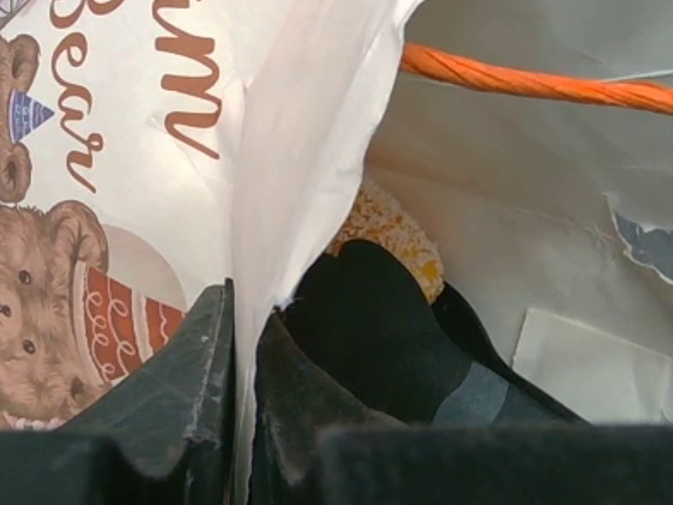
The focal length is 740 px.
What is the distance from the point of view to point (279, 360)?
10.1 cm

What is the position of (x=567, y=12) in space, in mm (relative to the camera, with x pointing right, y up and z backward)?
(44, 46, -146)

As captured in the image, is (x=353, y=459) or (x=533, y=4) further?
(x=533, y=4)

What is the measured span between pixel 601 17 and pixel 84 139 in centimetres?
10.4

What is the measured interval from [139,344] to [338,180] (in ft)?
0.230

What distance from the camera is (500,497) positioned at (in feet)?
0.108

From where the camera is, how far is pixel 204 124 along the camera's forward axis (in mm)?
131

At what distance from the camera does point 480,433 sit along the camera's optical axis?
1.38 inches

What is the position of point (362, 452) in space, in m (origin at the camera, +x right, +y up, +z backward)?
(0.001, -0.009, -0.034)

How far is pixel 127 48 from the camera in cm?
13.8

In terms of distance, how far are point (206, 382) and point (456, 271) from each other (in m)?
0.140

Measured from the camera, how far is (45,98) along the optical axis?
14.9 centimetres

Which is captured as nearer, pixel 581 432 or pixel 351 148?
pixel 581 432

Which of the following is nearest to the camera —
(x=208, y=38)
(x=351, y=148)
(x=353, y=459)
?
(x=353, y=459)

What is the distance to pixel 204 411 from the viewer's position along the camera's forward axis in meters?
0.084

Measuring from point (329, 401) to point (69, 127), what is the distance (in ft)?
0.295

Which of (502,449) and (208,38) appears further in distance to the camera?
(208,38)

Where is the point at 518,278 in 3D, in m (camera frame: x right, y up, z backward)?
(0.051, -0.007, -0.219)

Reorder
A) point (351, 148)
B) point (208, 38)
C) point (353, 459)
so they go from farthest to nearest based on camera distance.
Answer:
point (208, 38), point (351, 148), point (353, 459)

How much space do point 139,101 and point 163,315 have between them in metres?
0.041

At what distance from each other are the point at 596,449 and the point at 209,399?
0.060 m

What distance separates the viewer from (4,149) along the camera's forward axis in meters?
0.156

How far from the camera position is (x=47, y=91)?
14.8 centimetres
